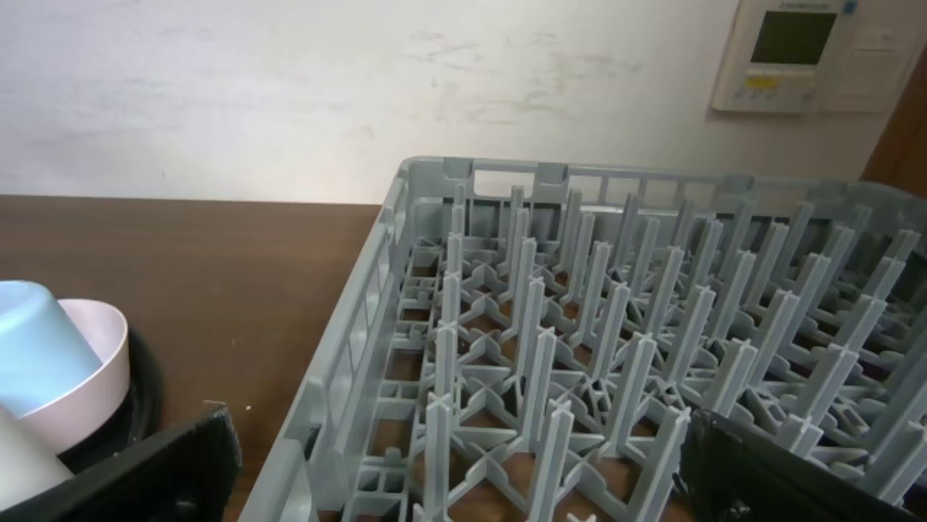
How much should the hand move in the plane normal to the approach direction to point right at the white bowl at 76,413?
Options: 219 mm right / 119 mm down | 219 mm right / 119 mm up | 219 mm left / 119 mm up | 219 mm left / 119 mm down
219 mm left / 119 mm down
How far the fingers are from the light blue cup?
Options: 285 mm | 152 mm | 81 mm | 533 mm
285 mm
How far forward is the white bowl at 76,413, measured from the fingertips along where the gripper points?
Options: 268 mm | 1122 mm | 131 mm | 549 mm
131 mm
